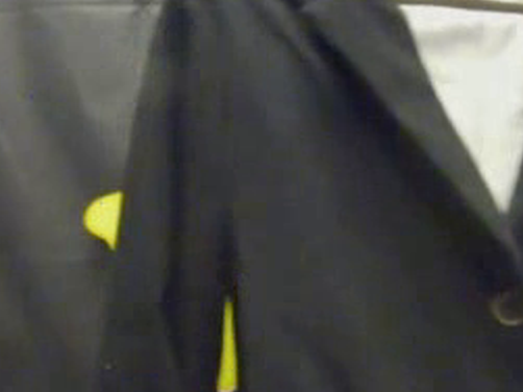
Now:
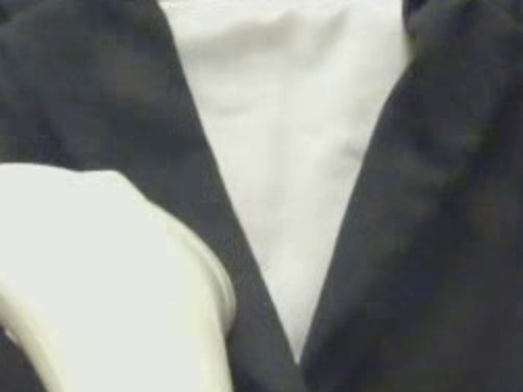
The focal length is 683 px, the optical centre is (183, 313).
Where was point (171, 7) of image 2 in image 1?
[406, 9]
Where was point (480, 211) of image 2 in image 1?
out of view
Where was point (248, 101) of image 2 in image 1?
[457, 75]
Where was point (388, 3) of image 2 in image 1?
out of view
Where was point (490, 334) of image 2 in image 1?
out of view
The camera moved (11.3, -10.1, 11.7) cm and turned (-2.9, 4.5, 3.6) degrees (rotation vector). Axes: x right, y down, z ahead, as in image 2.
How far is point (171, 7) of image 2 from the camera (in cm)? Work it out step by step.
Match in image 1: (406, 9)
Lens distortion: too large to triangulate
Depth ≈ 28.9 cm
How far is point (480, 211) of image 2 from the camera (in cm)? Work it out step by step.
Match in image 1: out of view, so can't triangulate
Depth ≈ 28.4 cm
